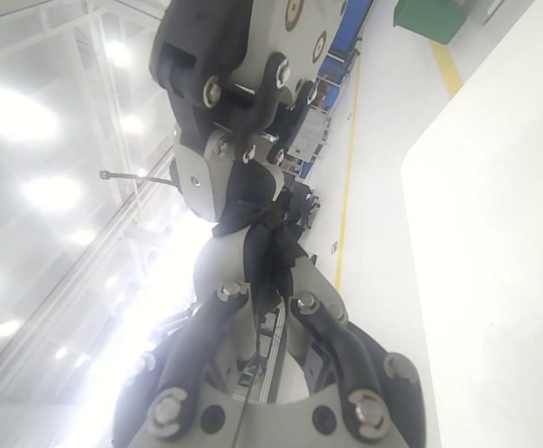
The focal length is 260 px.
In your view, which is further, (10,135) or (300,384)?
(10,135)

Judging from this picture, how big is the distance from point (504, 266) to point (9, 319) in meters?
13.080

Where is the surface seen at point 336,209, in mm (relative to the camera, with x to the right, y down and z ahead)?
(851, -171, 3408)

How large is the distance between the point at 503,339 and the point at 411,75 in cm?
313.2

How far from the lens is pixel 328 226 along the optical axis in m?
3.452

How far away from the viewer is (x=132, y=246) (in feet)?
37.911

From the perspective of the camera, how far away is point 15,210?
24.842ft

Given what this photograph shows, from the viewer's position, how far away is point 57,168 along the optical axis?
8.097m

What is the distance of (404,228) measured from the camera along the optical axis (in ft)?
5.813

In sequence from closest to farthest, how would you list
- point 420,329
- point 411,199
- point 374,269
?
point 411,199
point 420,329
point 374,269

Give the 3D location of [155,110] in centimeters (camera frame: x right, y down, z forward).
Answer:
(-445.4, -428.4, 1018.3)

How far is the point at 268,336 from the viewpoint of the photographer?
3.104 meters

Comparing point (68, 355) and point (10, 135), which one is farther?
point (68, 355)

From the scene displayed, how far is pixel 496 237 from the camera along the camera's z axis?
34.5 cm

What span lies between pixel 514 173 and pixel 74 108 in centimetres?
1018.7

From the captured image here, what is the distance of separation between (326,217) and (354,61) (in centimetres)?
459.6

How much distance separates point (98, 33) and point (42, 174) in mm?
4317

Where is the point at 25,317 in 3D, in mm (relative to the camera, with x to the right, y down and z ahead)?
(-9027, 3460, 9387)

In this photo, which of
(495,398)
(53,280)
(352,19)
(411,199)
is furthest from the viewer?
(53,280)

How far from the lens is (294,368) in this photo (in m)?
2.601

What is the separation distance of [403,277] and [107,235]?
11.683 meters

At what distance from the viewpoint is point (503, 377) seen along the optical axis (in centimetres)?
27.1

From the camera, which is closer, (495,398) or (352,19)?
(495,398)
